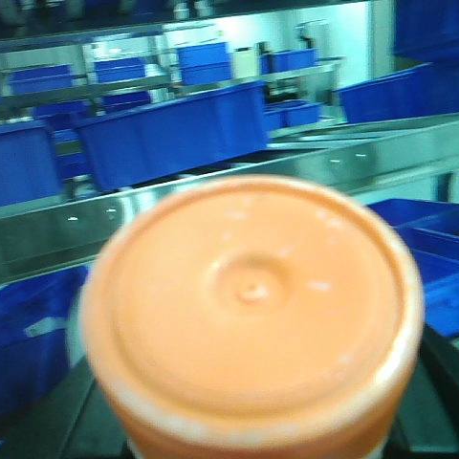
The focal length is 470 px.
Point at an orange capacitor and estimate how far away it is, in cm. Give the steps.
Location: (252, 310)
Opposite edges: (79, 317), (422, 317)
Apparent span = 422 - 79 = 343 px
Physical span ~ 5.7 cm
Depth = focal length * physical span / apparent span = 470 * 5.7 / 343 = 7.8 cm
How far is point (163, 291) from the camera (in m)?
0.079
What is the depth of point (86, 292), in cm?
8.1
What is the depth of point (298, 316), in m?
0.077
